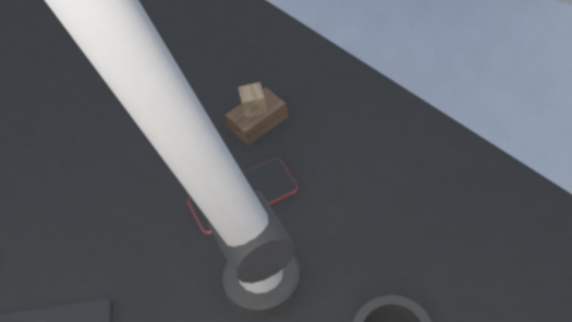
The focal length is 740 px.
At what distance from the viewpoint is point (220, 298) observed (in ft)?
3.312

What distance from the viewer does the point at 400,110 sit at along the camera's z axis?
3.872ft

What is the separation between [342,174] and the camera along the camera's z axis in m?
1.115

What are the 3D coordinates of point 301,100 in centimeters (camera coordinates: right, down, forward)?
(2.5, -9.9, 121.6)

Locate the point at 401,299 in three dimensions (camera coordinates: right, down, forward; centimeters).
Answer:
(14.5, 17.4, 92.5)

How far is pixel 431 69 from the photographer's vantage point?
2108 mm

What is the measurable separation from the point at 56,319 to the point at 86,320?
0.135 feet

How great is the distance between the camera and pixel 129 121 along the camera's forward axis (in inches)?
48.33

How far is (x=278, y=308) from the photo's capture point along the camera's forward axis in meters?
0.967

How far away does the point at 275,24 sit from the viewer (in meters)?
1.339

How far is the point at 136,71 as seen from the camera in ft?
2.018

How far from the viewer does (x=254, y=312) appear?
3.171ft

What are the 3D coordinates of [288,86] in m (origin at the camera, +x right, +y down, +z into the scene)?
(0.004, -0.125, 1.239)
